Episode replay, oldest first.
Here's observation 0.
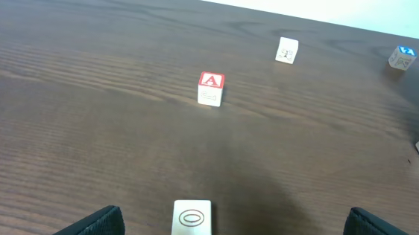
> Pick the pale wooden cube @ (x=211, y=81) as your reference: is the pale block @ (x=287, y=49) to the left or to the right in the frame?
Right.
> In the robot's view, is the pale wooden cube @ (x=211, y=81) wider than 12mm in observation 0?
Yes.
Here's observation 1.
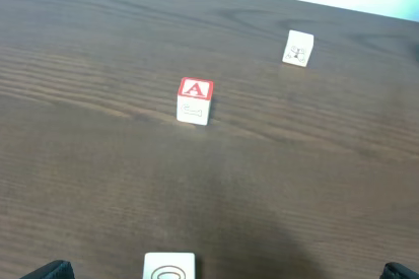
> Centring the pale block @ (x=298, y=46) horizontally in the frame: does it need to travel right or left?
Left.
